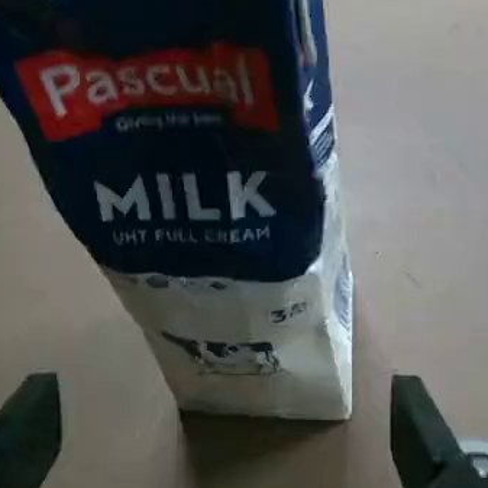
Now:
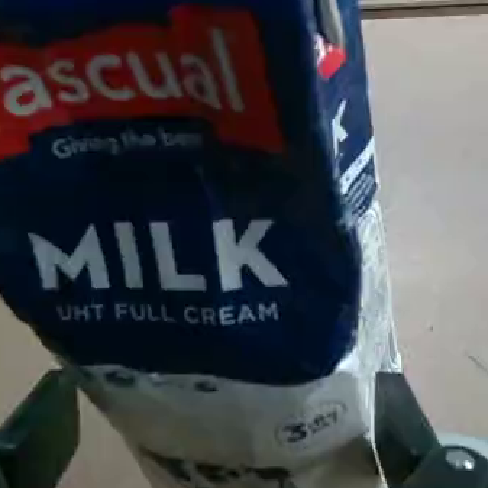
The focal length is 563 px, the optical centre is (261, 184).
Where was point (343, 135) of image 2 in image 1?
[311, 105]
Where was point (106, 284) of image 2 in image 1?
[149, 216]
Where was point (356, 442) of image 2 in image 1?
[319, 324]
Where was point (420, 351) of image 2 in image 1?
[368, 271]
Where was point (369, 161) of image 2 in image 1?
[330, 122]
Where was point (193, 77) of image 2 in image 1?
[220, 82]
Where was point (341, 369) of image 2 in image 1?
[310, 271]
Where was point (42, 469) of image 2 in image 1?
on the gripper
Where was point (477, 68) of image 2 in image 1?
[423, 27]
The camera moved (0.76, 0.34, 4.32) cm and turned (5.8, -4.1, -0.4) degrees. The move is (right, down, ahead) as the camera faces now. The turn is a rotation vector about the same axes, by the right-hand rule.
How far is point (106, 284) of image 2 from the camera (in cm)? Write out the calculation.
Match in image 1: (149, 216)
Lens distortion: small
Corrected for the turn = (149, 216) rotated by (-5.8, 4.1, 0.4) degrees = (189, 272)
Disparity in x = 189 - 106 = 83 px
Pixels from centre = 189 - 261 = -72 px
Depth = (focal length × move right - pixels from centre × move ahead) / disparity = (563 × 0.76 - (-72) × 4.32) / 83 = (427.88 - (-311.04)) / 83 = 738.92 / 83 = 8.9 cm
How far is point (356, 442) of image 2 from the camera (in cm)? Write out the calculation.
Match in image 1: (319, 324)
Lens distortion: small
Corrected for the turn = (319, 324) rotated by (-5.8, 4.1, 0.4) degrees = (361, 389)
Disparity in y = 389 - 442 = -53 px
Pixels from centre = 389 - 184 = 205 px
Depth = (focal length × move down - pixels from centre × move ahead) / disparity = (563 × 0.34 - 205 × 4.32) / (-53) = (191.42 - 885.6) / (-53) = -694.18 / (-53) = 13.1 cm
